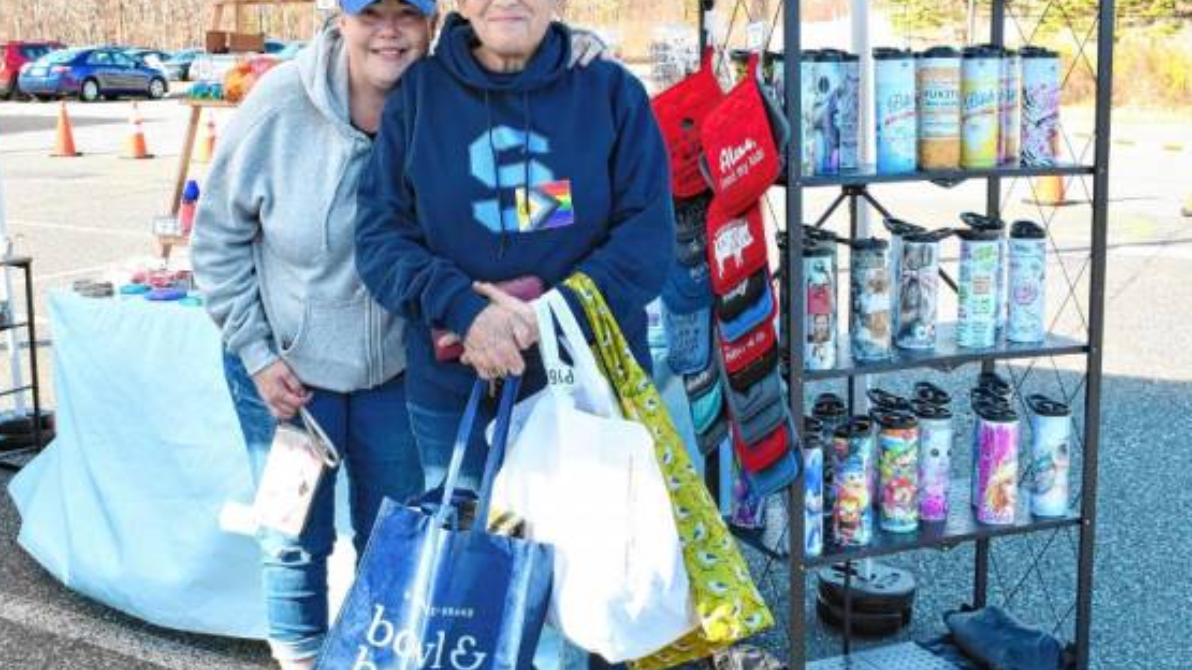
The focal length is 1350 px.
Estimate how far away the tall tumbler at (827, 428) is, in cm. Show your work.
Opposite edges: (843, 400), (825, 522)
Real span ≈ 28.9 cm
Apparent span = √((843 - 825)² + (522 - 400)²) = 123 px
Depth = focal length · real span / apparent span = 1350 · 28.9 / 123 = 317.2 cm
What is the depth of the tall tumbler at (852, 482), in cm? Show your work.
Opposite edges: (852, 417), (852, 547)
Real span ≈ 29.7 cm
Apparent span = 547 - 417 = 130 px
Depth = focal length · real span / apparent span = 1350 · 29.7 / 130 = 308.4 cm
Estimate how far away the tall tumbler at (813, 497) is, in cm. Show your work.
Opposite edges: (814, 421), (813, 557)
Real span ≈ 30.7 cm
Apparent span = √((814 - 813)² + (557 - 421)²) = 136 px
Depth = focal length · real span / apparent span = 1350 · 30.7 / 136 = 304.7 cm
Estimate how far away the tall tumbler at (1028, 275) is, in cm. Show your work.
Opposite edges: (1027, 219), (1025, 345)
Real span ≈ 29.2 cm
Apparent span = √((1027 - 1025)² + (345 - 219)²) = 126 px
Depth = focal length · real span / apparent span = 1350 · 29.2 / 126 = 312.9 cm
